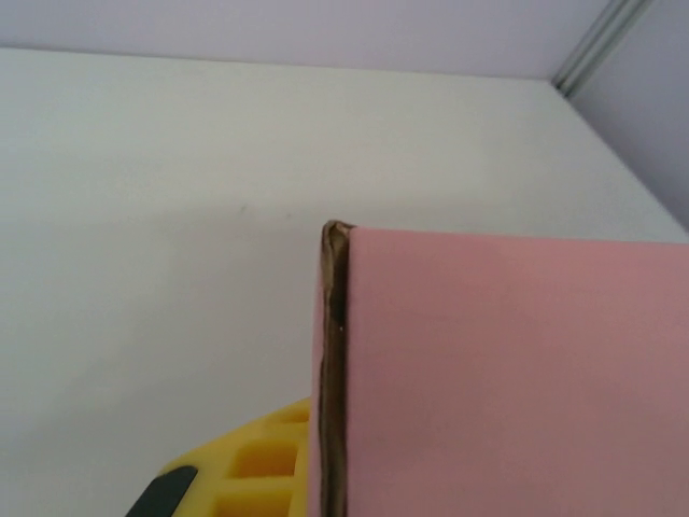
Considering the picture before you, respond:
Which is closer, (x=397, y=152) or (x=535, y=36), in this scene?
(x=397, y=152)

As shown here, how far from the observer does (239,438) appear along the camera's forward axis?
7.1 centimetres

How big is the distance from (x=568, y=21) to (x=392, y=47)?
28.9 cm

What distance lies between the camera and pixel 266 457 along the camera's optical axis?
0.07 m

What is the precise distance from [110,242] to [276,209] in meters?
0.14

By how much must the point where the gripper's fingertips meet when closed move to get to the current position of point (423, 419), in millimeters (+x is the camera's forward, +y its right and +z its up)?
(-47, 7, 17)

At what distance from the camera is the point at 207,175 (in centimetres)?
38.5

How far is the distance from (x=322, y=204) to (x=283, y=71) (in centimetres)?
21.7

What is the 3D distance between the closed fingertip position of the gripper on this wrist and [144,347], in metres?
0.23

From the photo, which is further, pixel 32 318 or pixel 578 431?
pixel 32 318

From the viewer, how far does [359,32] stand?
20.66 inches

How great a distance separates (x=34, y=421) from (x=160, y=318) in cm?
9.1

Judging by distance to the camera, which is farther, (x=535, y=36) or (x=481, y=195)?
(x=535, y=36)

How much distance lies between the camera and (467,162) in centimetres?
51.2

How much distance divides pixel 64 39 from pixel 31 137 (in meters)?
0.13

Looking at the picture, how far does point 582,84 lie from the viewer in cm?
69.5

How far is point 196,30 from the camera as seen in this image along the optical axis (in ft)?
1.49

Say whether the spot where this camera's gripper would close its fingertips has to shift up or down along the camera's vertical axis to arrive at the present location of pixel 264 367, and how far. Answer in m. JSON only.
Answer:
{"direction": "down", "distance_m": 0.042}

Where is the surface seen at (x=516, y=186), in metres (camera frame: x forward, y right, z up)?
(0.512, 0.214, 0.087)

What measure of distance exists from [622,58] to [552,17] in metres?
0.13

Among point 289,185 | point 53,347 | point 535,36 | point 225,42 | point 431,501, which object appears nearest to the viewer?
point 431,501

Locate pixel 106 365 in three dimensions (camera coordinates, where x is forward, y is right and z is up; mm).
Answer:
(269, -151, -69)

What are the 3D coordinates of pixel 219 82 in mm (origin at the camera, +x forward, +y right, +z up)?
(469, -136, 196)

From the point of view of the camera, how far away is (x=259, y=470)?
0.07 m

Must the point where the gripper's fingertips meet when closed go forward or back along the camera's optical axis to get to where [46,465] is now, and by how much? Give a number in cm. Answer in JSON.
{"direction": "forward", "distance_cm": 13.8}

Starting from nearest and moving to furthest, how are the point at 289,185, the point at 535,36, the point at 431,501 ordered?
1. the point at 431,501
2. the point at 289,185
3. the point at 535,36

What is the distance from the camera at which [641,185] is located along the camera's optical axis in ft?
1.98
